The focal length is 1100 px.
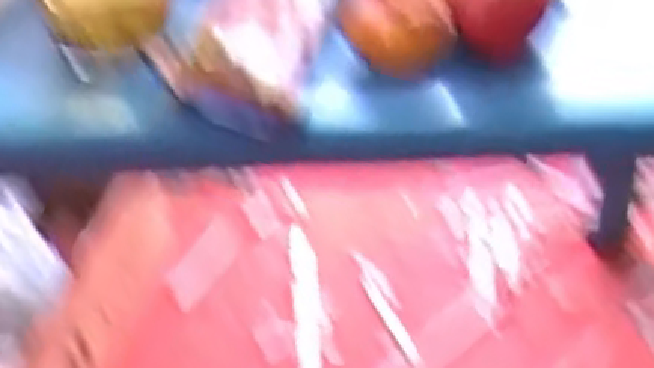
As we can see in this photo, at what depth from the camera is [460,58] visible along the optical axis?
1.865 ft

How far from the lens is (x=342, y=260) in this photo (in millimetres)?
1191

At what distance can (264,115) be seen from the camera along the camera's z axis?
0.53 metres

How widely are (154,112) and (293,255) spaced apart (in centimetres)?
68.5

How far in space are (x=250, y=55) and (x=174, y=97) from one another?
0.146 feet

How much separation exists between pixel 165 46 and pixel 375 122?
0.371 ft

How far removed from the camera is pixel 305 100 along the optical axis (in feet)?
1.85

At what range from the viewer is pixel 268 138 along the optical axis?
1.735 ft

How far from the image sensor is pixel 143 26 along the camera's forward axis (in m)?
0.59

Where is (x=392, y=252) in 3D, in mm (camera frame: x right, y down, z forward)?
(71, 74, 1189)

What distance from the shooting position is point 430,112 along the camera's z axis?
21.63 inches

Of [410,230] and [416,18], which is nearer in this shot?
[416,18]

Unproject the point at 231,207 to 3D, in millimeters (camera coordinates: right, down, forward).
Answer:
(-106, 25, 1242)

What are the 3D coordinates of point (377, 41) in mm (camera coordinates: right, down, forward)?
(27, -76, 578)

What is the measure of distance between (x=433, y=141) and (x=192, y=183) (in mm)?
716

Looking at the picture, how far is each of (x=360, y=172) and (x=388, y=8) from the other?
590mm

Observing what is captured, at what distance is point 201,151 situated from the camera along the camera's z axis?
548 millimetres

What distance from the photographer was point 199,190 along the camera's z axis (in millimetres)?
1247

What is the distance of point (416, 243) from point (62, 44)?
646 mm
